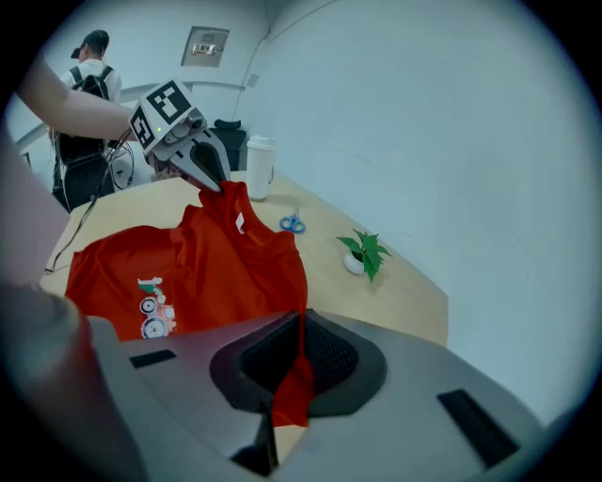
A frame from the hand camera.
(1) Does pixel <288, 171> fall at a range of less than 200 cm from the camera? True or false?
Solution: True.
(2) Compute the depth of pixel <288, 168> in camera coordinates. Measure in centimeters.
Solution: ~96.5 cm.
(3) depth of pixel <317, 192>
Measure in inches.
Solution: ~30.9 in.
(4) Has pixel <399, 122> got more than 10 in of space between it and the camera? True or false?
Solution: True.
